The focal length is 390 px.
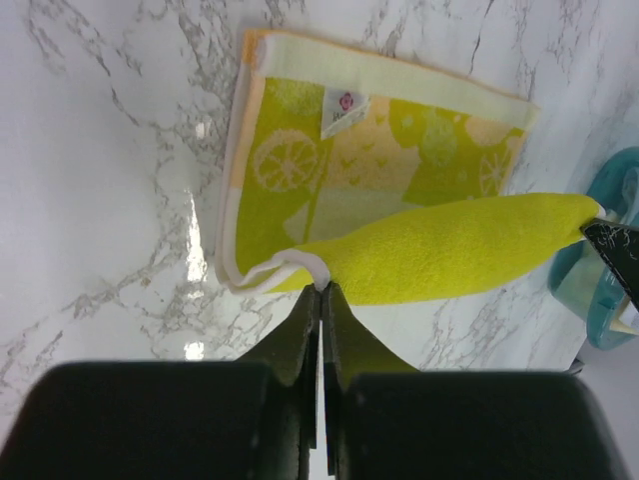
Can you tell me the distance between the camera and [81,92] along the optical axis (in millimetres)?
156

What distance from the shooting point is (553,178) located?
0.384 meters

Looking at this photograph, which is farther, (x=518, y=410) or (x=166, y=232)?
(x=166, y=232)

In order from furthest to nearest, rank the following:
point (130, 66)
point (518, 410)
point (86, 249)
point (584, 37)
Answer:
1. point (584, 37)
2. point (86, 249)
3. point (130, 66)
4. point (518, 410)

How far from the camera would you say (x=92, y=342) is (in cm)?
20.4

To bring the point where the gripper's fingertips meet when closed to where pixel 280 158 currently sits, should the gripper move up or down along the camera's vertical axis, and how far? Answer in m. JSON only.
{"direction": "up", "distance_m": 0.063}

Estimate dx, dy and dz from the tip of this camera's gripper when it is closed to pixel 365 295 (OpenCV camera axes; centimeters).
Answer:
(1.9, 0.4, 1.9)

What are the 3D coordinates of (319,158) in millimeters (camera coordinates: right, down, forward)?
(-4, -47, 222)

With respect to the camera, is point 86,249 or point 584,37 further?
point 584,37

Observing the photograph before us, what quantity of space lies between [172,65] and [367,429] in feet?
0.587

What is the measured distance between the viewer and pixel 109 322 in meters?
0.205

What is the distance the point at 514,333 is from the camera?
50.3cm

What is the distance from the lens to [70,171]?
0.166 metres

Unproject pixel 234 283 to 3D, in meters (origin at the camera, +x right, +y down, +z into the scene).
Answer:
(-0.052, 0.024, 0.224)

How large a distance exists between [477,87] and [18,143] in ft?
0.867

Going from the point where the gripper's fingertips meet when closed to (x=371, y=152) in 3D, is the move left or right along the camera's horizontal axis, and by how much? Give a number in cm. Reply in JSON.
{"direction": "right", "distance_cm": 3.0}

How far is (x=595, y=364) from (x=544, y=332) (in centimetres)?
29.6

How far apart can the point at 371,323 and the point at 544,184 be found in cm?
22.1

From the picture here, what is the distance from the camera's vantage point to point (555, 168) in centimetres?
37.9

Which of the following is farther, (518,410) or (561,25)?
(561,25)

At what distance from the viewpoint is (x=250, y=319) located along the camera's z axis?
0.255m

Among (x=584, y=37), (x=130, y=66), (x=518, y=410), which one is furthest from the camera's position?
(x=584, y=37)

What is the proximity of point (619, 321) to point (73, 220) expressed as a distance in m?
0.538

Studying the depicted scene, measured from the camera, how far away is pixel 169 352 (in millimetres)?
233

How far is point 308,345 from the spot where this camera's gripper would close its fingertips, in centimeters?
6.2

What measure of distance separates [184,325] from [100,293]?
0.052 meters

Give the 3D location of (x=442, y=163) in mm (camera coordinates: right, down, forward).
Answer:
(84, -56, 279)
